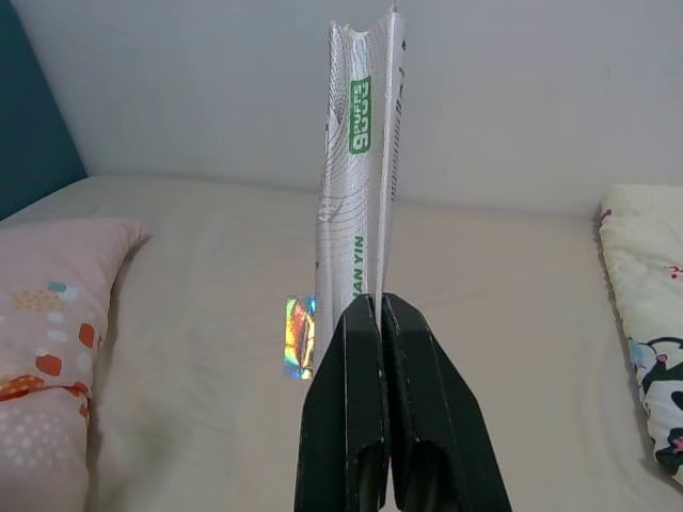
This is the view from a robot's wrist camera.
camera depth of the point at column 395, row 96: 14.1 cm.
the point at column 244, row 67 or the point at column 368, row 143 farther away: The point at column 244, row 67.
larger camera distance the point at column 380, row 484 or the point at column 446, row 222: The point at column 446, row 222.
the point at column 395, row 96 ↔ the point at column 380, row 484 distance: 11.3 cm.
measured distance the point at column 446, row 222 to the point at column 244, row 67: 50.1 cm.
